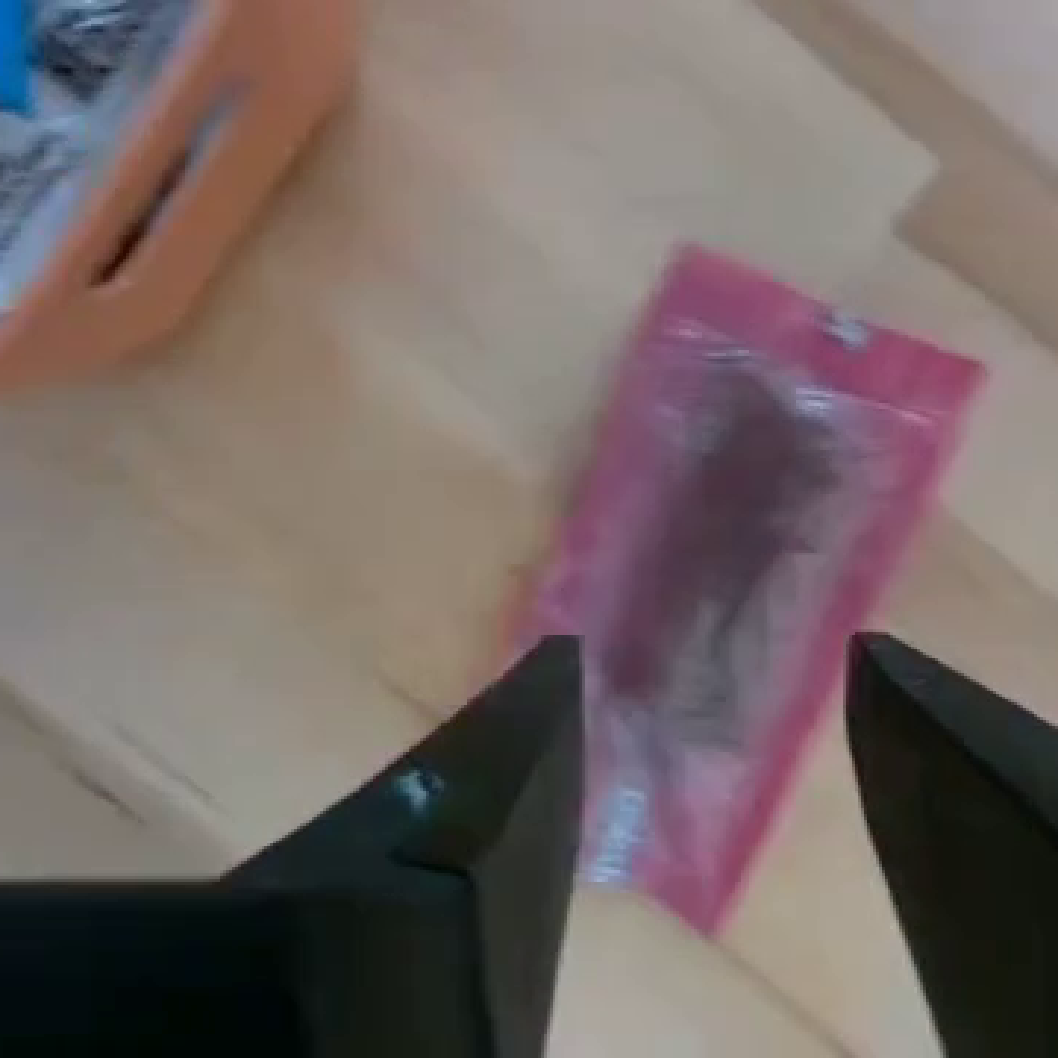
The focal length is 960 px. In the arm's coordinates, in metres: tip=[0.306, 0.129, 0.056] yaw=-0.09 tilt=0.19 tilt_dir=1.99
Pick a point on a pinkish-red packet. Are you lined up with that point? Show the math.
Pinkish-red packet: pixel (739, 559)
Where the gripper would land: (745, 567)
Error right in the image: about -0.001 m
Error up in the image: about 0.001 m
Image right, in the arm's axes = (cos(yaw), sin(yaw)) = (cos(-0.09), sin(-0.09)) = (0.996, -0.090)
Image up, in the arm's axes = (-sin(yaw), cos(yaw)) = (0.090, 0.996)
Move = error right * image right + error up * image up = -0.001 * (0.996, -0.090) + 0.001 * (0.090, 0.996) = (-0.001, 0.001) m
Target = tip + move = (0.306, 0.129) + (-0.001, 0.001) = (0.305, 0.130) m
Distance to move = sqrt((-0.001)^2 + 0.001^2) = 0.001 m
Lined up (within 0.02 m)? 0.001 < 0.02, so yes
